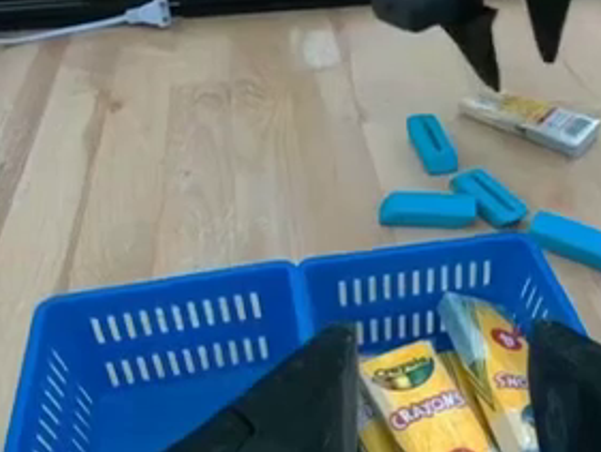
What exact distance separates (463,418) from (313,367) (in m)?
0.200

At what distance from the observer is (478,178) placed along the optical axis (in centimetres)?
43.1

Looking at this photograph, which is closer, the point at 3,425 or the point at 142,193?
the point at 3,425

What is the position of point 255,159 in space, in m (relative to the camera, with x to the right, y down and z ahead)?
(-0.030, -0.046, 0.492)

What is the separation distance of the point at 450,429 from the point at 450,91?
13.67 inches

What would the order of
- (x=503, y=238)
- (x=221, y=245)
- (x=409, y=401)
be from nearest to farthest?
(x=409, y=401), (x=503, y=238), (x=221, y=245)

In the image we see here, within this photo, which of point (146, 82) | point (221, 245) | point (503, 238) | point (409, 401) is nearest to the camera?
point (409, 401)

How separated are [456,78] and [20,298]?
36.9 cm

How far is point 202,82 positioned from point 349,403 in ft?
1.710

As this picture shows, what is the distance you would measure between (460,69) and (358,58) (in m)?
0.090

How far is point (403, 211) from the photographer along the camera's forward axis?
41.5 cm

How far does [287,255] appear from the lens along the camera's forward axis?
409 millimetres

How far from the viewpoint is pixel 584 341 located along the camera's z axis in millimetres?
91

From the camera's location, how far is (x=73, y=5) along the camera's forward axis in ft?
2.190

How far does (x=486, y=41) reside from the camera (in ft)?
1.448

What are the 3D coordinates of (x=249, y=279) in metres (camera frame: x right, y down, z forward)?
(-0.022, 0.024, 0.319)

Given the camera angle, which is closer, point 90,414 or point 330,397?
point 330,397

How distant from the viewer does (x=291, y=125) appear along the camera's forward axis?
522 mm

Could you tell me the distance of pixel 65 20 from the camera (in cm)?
66.9

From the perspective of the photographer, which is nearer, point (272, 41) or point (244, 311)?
point (244, 311)

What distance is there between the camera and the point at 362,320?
334 millimetres

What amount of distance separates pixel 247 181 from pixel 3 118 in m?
0.213

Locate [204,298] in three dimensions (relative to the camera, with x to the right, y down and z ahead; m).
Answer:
(-0.043, 0.033, 0.322)
